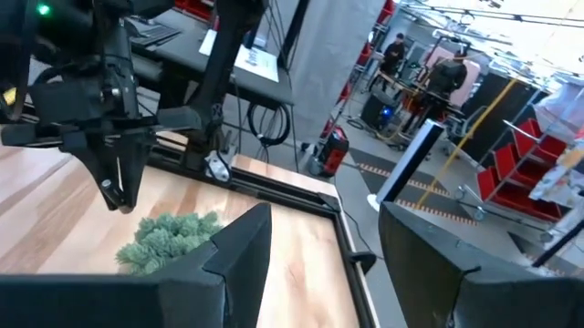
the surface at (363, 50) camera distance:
230.7 centimeters
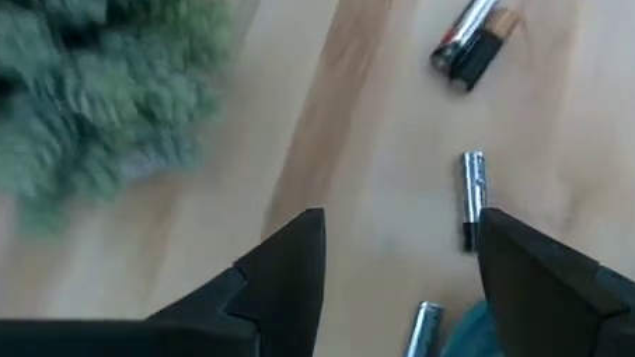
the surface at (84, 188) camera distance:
15.7 centimeters
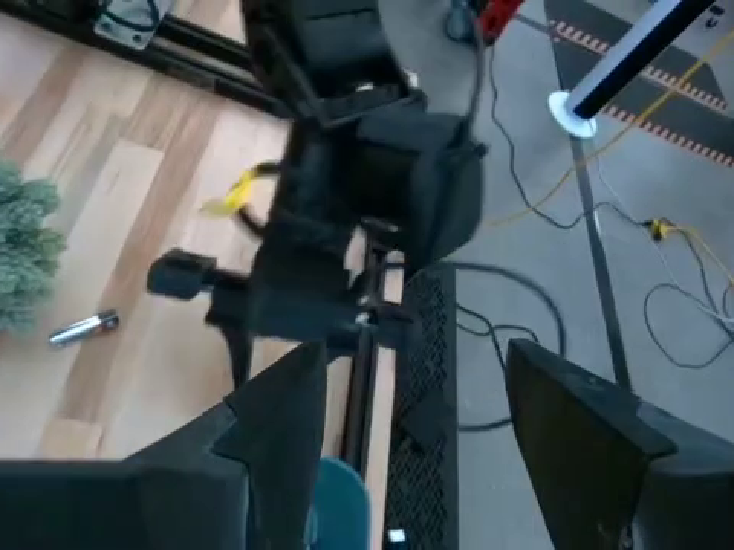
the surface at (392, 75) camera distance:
30.4 centimeters
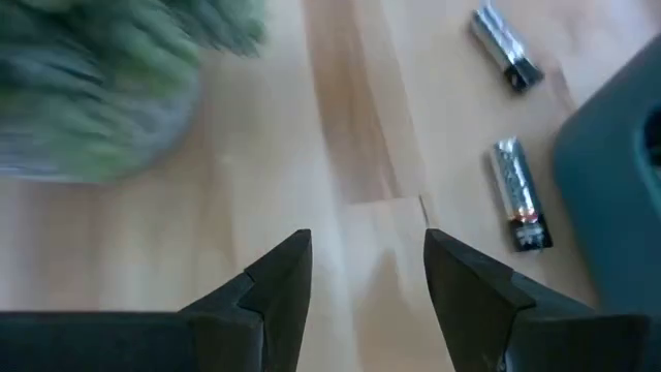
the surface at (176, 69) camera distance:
7.8 centimeters
